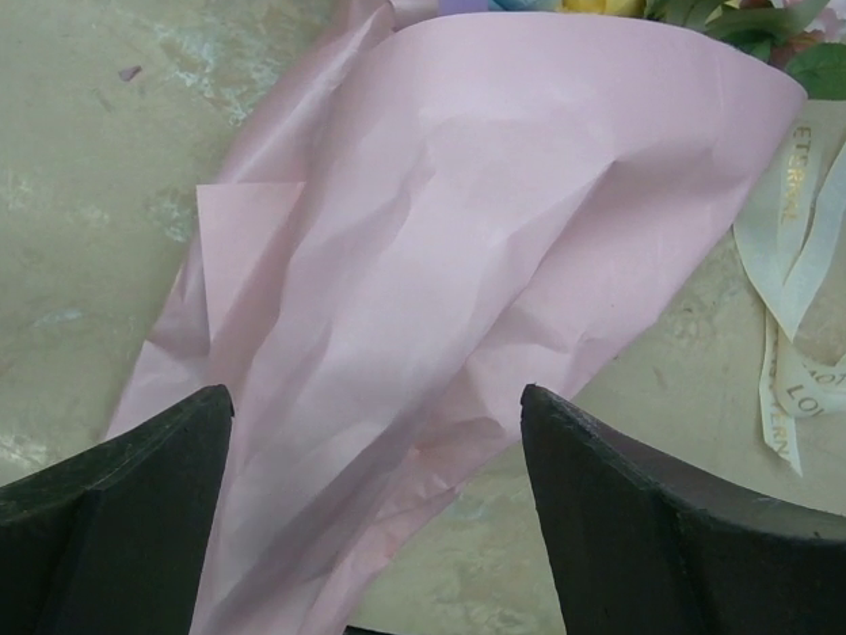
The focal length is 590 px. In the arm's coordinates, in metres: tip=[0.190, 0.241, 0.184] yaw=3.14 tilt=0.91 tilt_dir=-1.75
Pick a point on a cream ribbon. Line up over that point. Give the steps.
Cream ribbon: at (810, 388)
Where the gripper would land: (350, 423)
Offset right in the image ≈ 0.342 m
Offset up in the image ≈ 0.005 m
Image right, in the arm's axes = (cos(yaw), sin(yaw)) = (cos(3.14), sin(3.14)) = (-1.000, 0.002)
Image up, in the arm's axes = (-sin(yaw), cos(yaw)) = (-0.002, -1.000)
Move = offset right × image right + offset up × image up = 0.342 × (-1.000, 0.002) + 0.005 × (-0.002, -1.000) = (-0.342, -0.004) m
Goal = tip + move = (0.190, 0.241) + (-0.342, -0.004) = (-0.152, 0.237) m
Length of the move = √((-0.342)² + (-0.004)²) = 0.342 m
Lined up before moving (within 0.02 m)? 0.342 ≥ 0.02, so no
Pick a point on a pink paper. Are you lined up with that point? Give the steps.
Pink paper: at (471, 206)
Where the gripper would land: (350, 423)
Offset right in the image ≈ 0.038 m
Offset up in the image ≈ 0.068 m
Image right, in the arm's axes = (cos(yaw), sin(yaw)) = (cos(3.14), sin(3.14)) = (-1.000, 0.002)
Image up, in the arm's axes = (-sin(yaw), cos(yaw)) = (-0.002, -1.000)
Move = offset right × image right + offset up × image up = 0.038 × (-1.000, 0.002) + 0.068 × (-0.002, -1.000) = (-0.038, -0.068) m
Goal = tip + move = (0.190, 0.241) + (-0.038, -0.068) = (0.152, 0.173) m
Length of the move = √((-0.038)² + (-0.068)²) = 0.078 m
Lined up (within 0.02 m)? 0.078 ≥ 0.02, so no
